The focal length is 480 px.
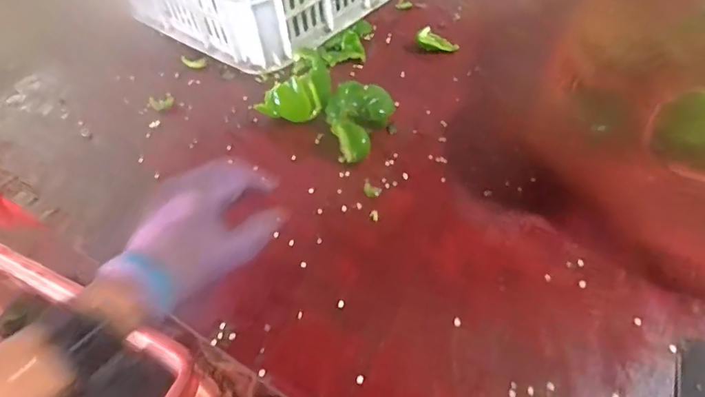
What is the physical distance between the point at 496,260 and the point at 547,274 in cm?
4.3

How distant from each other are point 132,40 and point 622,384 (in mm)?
758

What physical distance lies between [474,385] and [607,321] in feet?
0.391

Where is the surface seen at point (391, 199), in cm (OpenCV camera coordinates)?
(3.8, 0.1, 46.6)

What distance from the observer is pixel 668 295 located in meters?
0.382

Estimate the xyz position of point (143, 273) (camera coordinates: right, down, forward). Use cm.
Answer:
(-12.9, 4.6, 29.3)

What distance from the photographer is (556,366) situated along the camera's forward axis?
1.151 feet

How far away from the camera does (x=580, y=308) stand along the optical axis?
0.378 meters

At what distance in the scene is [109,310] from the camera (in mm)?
272

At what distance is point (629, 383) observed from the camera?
1.108 ft

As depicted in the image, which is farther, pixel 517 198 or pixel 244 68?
pixel 244 68

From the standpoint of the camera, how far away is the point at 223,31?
619 millimetres

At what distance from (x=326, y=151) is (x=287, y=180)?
5.7 cm

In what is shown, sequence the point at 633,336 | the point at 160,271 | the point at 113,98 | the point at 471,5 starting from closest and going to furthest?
the point at 160,271
the point at 633,336
the point at 113,98
the point at 471,5

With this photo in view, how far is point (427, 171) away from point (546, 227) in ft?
0.412

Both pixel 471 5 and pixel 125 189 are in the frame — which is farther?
pixel 471 5

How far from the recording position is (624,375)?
34.2 centimetres

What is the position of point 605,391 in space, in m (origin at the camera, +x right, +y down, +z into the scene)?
(0.178, 0.136, 0.336)

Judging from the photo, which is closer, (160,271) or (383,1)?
(160,271)

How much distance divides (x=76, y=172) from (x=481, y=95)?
0.473 metres

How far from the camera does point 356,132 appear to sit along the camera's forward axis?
0.493 meters

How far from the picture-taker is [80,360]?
260 mm

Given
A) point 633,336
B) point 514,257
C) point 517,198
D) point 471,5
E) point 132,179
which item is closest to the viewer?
point 633,336
